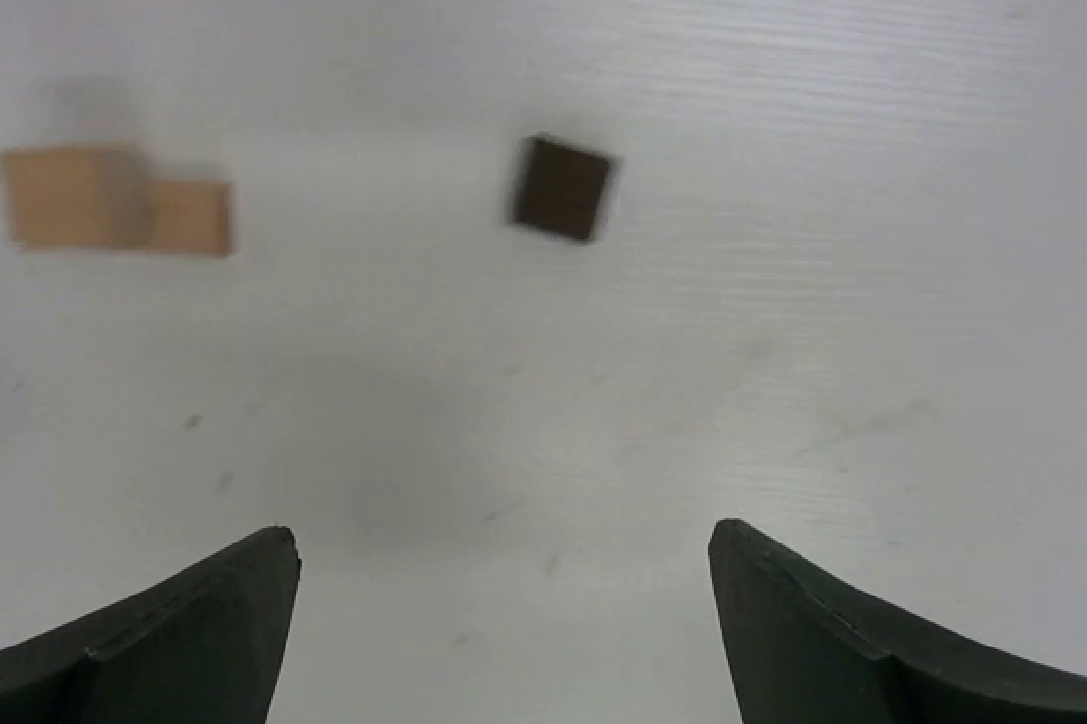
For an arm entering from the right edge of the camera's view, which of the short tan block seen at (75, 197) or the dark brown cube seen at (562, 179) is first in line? the dark brown cube
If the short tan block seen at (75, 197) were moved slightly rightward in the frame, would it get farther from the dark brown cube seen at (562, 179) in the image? no
